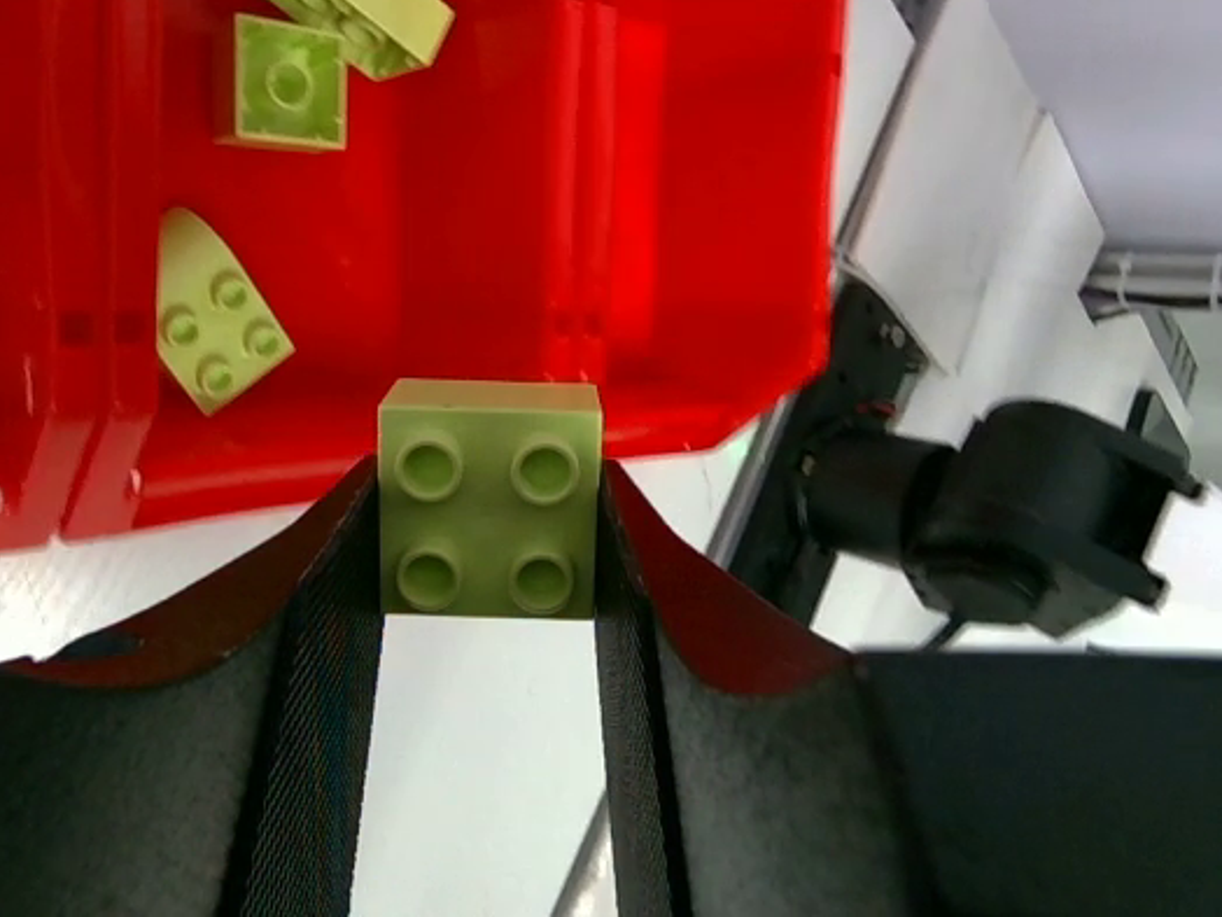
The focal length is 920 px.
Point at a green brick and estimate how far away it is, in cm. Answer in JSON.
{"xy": [281, 66], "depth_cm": 24.5}
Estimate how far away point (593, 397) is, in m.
0.138
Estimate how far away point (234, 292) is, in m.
0.244
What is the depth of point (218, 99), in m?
0.250
